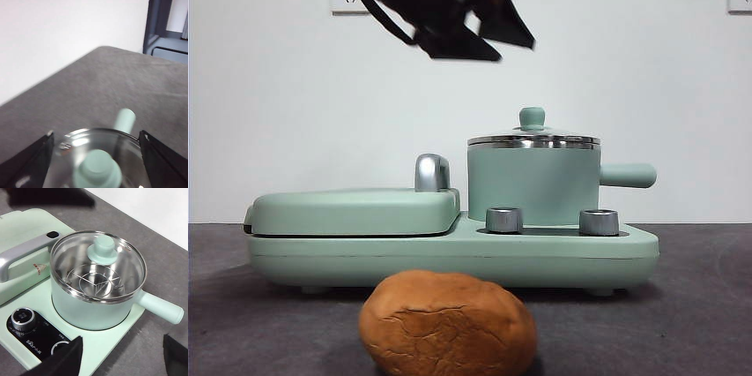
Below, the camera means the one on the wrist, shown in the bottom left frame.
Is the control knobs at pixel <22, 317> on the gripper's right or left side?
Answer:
Left.
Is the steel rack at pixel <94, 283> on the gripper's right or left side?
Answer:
Left.
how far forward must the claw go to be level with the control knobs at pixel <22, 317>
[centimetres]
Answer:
16.9 centimetres.
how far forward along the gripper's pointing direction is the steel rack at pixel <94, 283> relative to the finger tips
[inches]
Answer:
10.0 inches.
